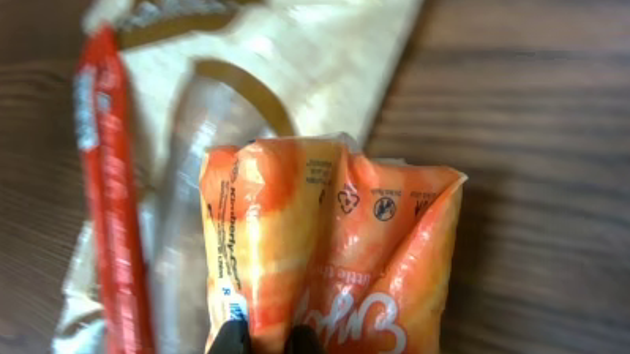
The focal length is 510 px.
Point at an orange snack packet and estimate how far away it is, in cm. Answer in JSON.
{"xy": [332, 222], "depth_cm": 10.0}
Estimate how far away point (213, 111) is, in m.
0.14
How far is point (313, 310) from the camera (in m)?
0.10
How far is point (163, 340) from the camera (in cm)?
15.4
